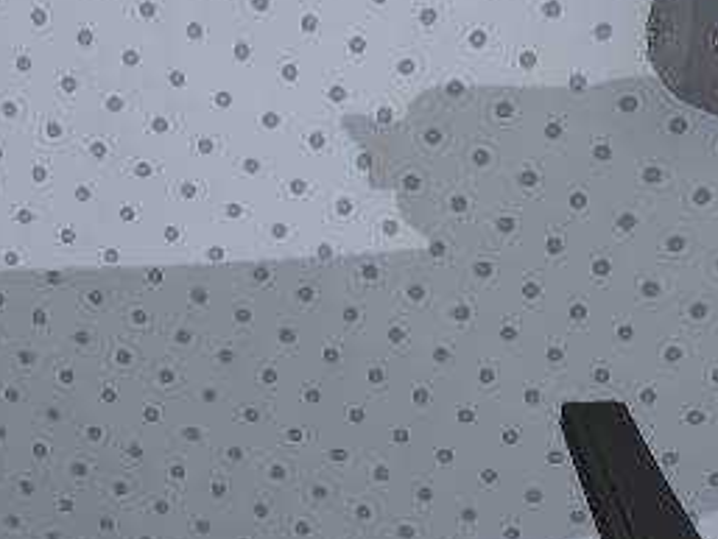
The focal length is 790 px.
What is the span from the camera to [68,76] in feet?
1.071

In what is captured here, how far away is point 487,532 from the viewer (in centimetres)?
37.3

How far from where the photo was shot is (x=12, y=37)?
324 millimetres

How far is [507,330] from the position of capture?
1.122 feet

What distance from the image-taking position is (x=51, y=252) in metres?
0.353

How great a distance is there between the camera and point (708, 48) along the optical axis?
0.746 feet

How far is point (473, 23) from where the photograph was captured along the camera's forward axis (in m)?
0.303
